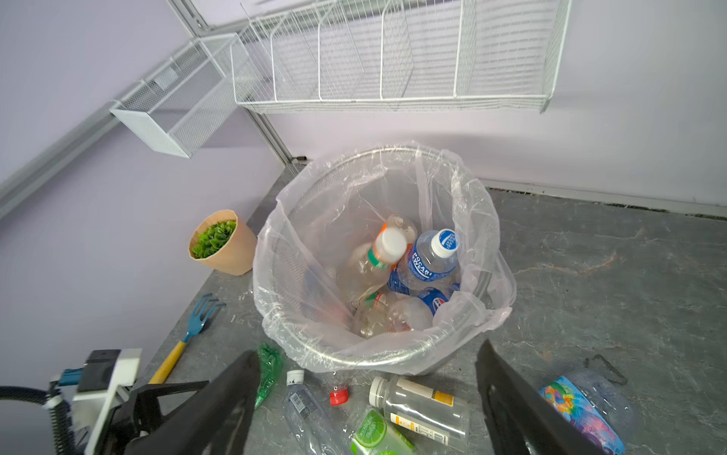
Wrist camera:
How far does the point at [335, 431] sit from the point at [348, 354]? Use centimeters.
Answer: approx. 28.8 cm
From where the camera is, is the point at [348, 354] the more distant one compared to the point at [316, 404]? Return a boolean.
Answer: false
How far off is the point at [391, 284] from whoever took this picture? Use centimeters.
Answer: approx. 45.2 cm
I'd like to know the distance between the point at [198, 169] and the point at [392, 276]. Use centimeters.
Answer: approx. 60.7 cm
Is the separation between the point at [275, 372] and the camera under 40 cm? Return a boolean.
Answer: false
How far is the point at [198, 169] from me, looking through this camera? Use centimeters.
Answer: approx. 69.6 cm
